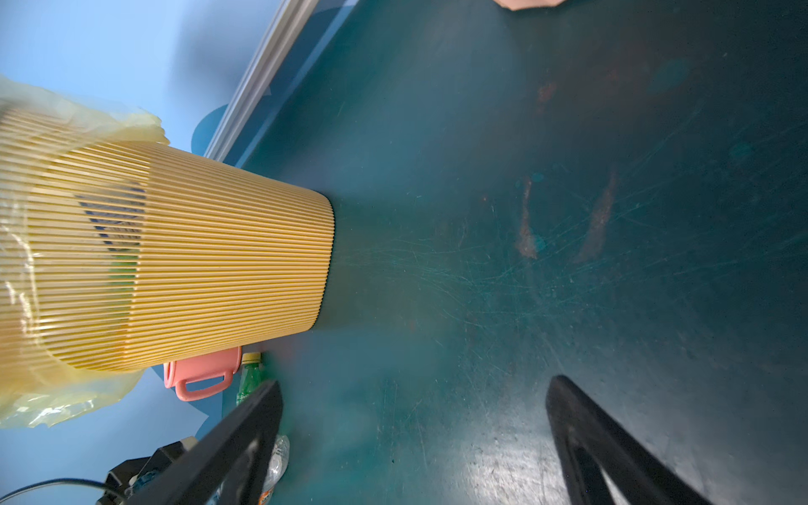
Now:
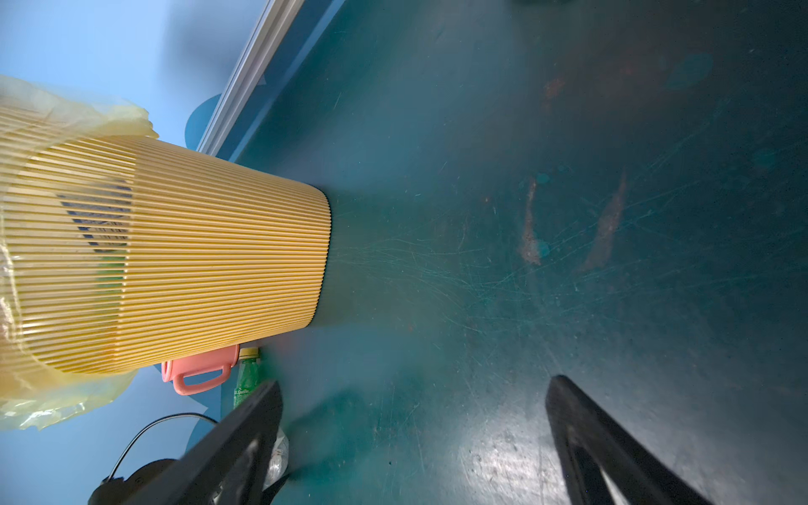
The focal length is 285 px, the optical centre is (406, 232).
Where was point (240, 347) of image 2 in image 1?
[243, 352]
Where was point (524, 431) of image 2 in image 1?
[524, 421]
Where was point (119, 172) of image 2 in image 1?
[134, 175]
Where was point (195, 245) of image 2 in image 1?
[204, 245]
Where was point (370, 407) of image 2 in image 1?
[373, 406]
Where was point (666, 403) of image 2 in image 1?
[658, 386]
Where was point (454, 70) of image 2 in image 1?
[453, 78]
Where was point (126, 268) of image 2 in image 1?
[138, 266]
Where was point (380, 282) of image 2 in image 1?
[382, 282]
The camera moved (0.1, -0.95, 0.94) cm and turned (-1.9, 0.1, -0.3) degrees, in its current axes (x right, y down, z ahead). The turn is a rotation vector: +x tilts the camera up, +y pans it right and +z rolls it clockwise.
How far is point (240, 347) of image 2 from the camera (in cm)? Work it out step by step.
Match in image 1: (243, 352)
Lens distortion: small
With the camera's turn undone = (243, 352) rotated by (1.9, -0.1, 0.3) degrees = (244, 340)
Shift in y = 340 − 347 = -7 px, too small to triangulate
Depth by eye ≈ 60.1 cm
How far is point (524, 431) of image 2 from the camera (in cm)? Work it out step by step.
Match in image 1: (524, 421)
Lens distortion: small, but non-square pixels can throw off triangulation
Depth by eye ≈ 19.4 cm
